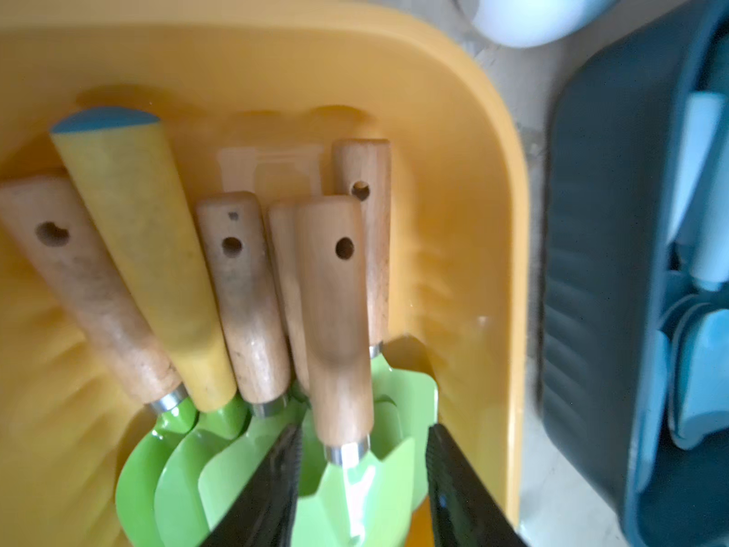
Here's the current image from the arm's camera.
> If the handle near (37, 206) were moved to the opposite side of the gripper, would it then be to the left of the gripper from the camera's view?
No.
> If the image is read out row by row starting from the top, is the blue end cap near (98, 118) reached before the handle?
Yes.
